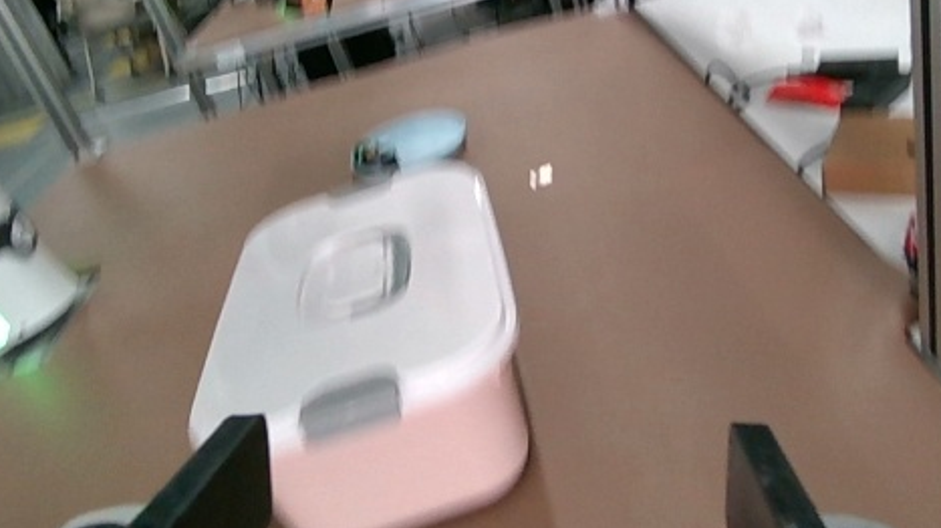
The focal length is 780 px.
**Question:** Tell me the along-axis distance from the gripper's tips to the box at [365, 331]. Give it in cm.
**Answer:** Looks like 39.9cm.

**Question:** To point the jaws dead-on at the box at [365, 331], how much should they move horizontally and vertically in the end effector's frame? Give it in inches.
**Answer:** The alignment correction needed for the box at [365, 331] in the gripper's frame is 5.0in to the left and 4.6in down.

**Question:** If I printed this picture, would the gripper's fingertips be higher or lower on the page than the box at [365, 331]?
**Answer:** The gripper's fingertips are lower in the picture.

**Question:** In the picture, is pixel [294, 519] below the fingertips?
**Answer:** Yes.

